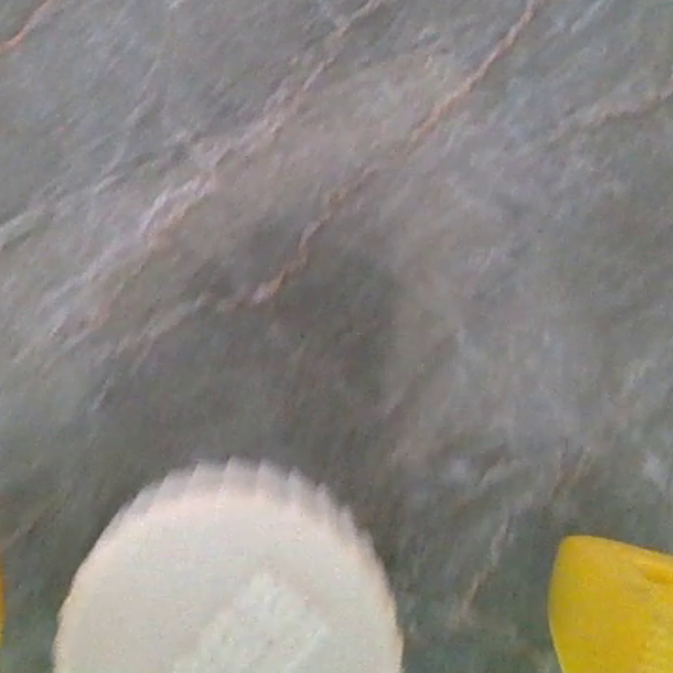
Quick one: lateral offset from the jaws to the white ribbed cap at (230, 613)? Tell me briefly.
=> Maybe 0.6 centimetres left.
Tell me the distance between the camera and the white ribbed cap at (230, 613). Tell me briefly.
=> Approximately 8.7 centimetres.
